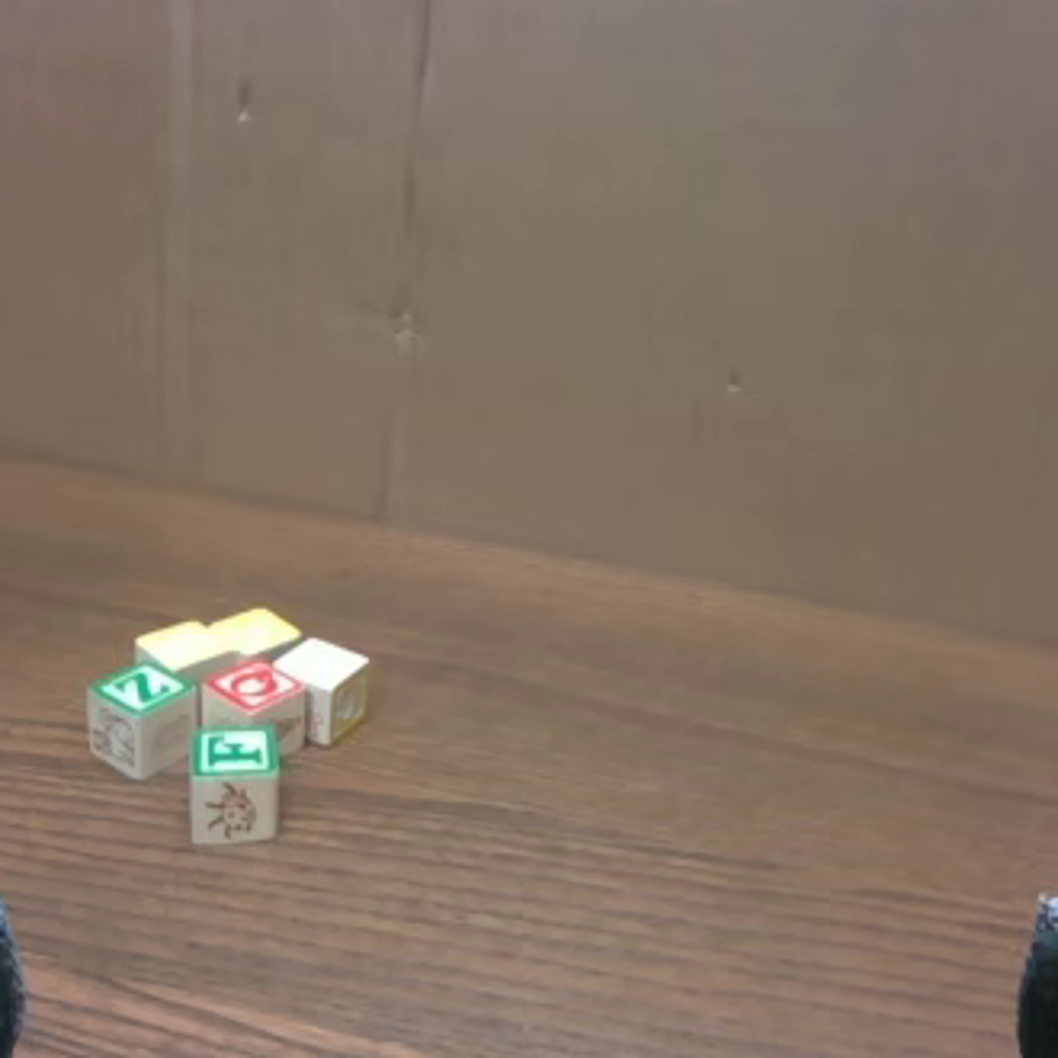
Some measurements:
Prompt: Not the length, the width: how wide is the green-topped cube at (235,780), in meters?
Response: A gripper closing on the green-topped cube at (235,780) needs an opening of about 0.030m.

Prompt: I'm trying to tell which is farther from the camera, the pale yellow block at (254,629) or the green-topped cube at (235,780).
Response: Out of the pale yellow block at (254,629) and the green-topped cube at (235,780), the one further from the camera is the pale yellow block.

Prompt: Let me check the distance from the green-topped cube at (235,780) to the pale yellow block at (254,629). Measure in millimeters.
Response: Taking depth into account, the green-topped cube at (235,780) and the pale yellow block at (254,629) are 106mm apart.

